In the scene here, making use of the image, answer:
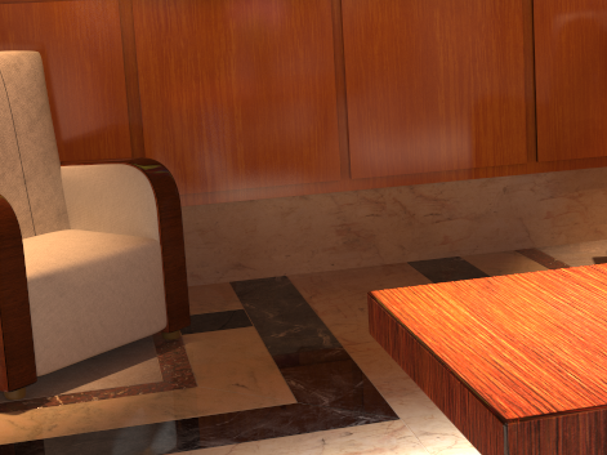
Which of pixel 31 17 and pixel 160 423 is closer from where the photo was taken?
pixel 160 423

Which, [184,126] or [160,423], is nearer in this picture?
[160,423]

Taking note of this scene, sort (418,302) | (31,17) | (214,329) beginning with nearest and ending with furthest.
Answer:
(418,302)
(214,329)
(31,17)

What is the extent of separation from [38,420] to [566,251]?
2387 mm

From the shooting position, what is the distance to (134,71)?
14.2 ft

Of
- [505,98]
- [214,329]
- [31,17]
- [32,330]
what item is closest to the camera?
[32,330]

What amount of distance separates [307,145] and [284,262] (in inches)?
19.0

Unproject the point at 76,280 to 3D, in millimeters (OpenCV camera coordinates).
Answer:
(-663, 154, 3437)

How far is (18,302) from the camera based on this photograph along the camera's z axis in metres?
3.28

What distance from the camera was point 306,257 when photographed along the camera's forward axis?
4607 millimetres

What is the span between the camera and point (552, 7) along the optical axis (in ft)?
15.0

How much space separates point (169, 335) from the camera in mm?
3799

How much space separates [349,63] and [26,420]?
6.45ft

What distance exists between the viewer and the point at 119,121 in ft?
14.2

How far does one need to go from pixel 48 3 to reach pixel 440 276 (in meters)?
1.78

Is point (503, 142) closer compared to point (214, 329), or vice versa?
point (214, 329)

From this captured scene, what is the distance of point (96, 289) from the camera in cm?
349

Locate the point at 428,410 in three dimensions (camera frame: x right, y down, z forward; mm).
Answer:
(330, 482, 3012)

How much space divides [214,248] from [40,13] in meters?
1.10

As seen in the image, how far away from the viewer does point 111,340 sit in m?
3.56

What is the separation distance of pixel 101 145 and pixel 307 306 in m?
0.99

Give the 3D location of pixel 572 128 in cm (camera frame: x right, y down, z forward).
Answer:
(112, -41, 469)

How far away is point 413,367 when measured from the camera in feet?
6.15
